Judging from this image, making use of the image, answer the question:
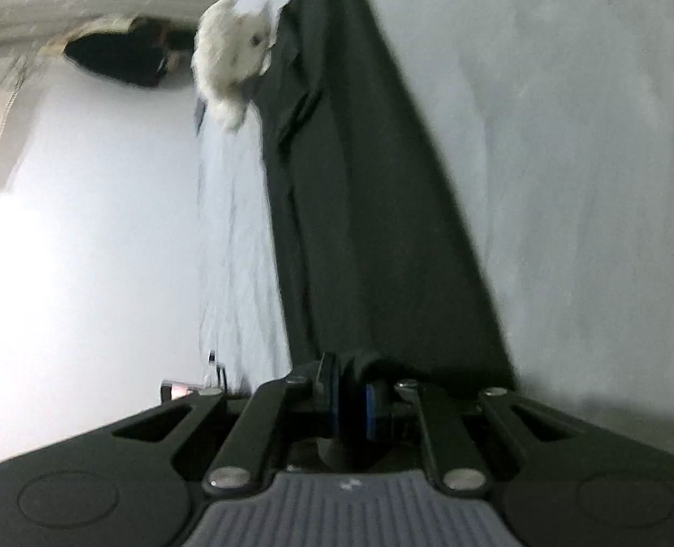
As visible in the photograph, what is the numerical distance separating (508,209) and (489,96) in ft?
0.170

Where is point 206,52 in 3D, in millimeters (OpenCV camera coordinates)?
(-208, -345, 539)

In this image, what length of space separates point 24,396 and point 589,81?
6.902 ft

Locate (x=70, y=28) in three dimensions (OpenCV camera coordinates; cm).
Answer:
(-177.3, -159.1, 183.3)

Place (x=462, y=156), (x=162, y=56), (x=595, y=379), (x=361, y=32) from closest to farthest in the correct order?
1. (x=595, y=379)
2. (x=462, y=156)
3. (x=361, y=32)
4. (x=162, y=56)

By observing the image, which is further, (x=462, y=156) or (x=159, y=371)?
(x=159, y=371)

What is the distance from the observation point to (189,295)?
1895 millimetres

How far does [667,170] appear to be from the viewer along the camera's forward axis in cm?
8.5

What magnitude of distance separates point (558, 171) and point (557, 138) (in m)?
0.012

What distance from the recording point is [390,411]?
0.095 m

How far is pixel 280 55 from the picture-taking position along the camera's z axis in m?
0.428

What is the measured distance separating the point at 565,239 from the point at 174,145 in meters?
2.437

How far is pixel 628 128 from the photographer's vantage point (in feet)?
0.313

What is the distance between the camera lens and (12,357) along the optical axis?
1.415 meters

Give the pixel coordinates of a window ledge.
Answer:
(75, 7)

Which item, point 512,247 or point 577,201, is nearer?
point 577,201

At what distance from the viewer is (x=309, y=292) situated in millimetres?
344

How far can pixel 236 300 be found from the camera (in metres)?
0.679
